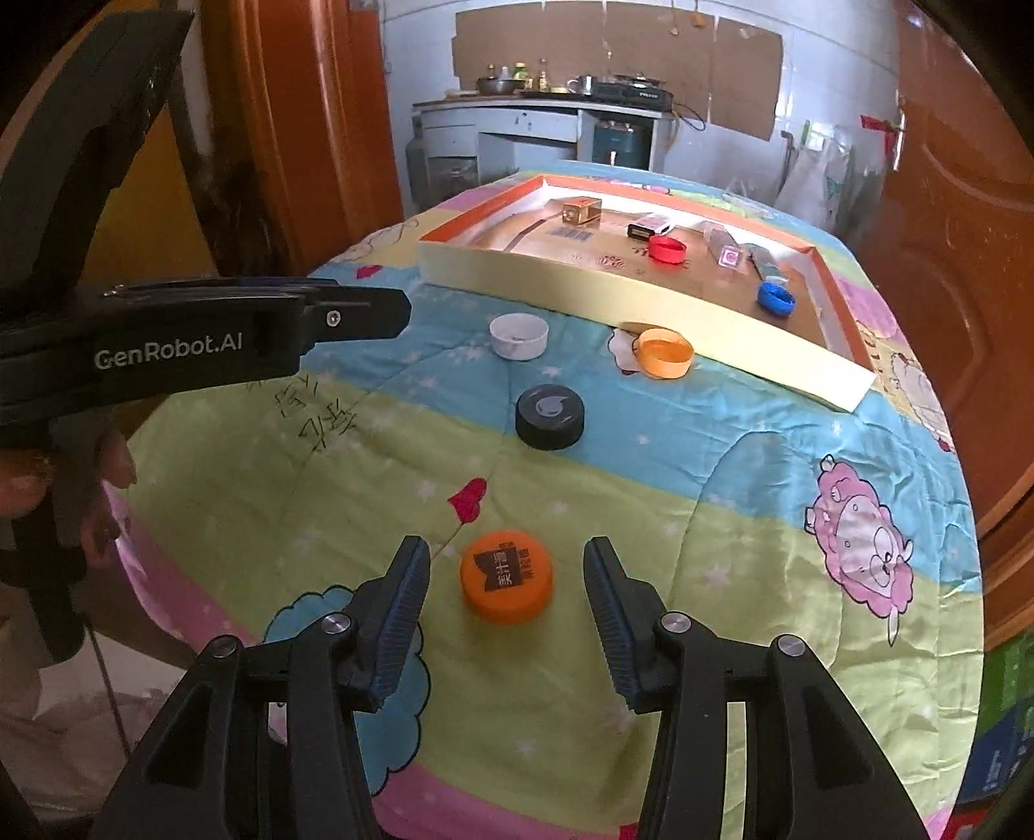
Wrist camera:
Operator: To put the blue cap at 776,299 where the black cap at 550,415 is, should it go right or left in the photo?
Robot: left
Operator: Hey, can you tell me whether the orange printed cap at 506,576 is closer to the camera or farther from it than the red cap at 667,249?
Robot: closer
Operator: Against the orange printed cap at 506,576, is the red cap at 667,249 positioned right or left in this shot?
Robot: right
Operator: Destination is the red cap at 667,249. Moving the black cap at 550,415 there: closer to the camera or farther from the camera?
Robot: farther
Operator: To reach the orange printed cap at 506,576, which is stationary, would the blue cap at 776,299 move closer to the camera or farther from the camera?
Robot: closer
Operator: Horizontal direction for moving the orange printed cap at 506,576 to the yellow-orange cap at 664,353? (left/right)
Robot: right
Operator: To get the shallow cardboard box at 582,285 over to the orange printed cap at 506,576, would it have to move closer to the camera or farther from the camera?
Robot: closer
